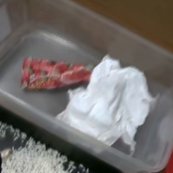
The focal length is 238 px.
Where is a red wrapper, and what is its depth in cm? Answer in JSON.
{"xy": [53, 74], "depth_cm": 41.3}
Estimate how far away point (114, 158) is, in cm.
30.6
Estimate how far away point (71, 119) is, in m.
0.36
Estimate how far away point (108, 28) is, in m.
0.39
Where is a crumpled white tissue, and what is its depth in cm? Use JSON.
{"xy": [107, 104], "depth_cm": 36.9}
